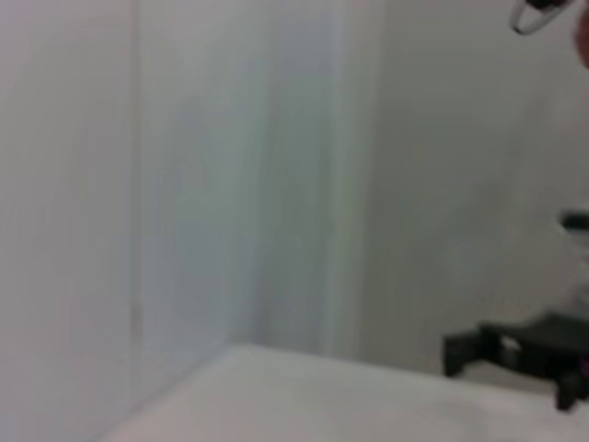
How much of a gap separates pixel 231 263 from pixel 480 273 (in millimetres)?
799

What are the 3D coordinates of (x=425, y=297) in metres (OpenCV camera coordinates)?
(0.349, 0.190, 1.436)

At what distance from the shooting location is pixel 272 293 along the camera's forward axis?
0.978 meters

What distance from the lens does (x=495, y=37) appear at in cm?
130.1

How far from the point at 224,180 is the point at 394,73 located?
2.484 feet

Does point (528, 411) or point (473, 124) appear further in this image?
point (473, 124)

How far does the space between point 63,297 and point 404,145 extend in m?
1.024

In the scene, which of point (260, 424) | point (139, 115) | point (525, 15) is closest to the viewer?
point (139, 115)

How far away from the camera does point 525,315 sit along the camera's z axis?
1386mm

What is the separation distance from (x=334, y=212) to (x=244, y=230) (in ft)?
1.317

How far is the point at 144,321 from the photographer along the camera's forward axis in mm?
653

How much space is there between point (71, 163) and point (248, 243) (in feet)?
1.268

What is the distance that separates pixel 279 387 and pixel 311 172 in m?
0.421

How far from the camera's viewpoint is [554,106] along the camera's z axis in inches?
51.11

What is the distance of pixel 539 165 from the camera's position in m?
1.324

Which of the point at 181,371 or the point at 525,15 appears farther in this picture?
the point at 525,15

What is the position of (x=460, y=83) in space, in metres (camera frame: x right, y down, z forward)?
(0.406, -0.332, 1.334)

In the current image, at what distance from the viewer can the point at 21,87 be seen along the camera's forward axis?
0.450 meters

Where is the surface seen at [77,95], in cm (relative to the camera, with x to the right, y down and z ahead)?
(-18.8, -11.4, 50.4)

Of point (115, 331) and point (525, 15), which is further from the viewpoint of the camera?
point (525, 15)

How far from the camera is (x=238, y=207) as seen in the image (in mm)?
815

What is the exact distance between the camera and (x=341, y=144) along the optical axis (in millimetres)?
1188

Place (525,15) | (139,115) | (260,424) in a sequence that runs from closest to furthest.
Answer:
(139,115) → (260,424) → (525,15)
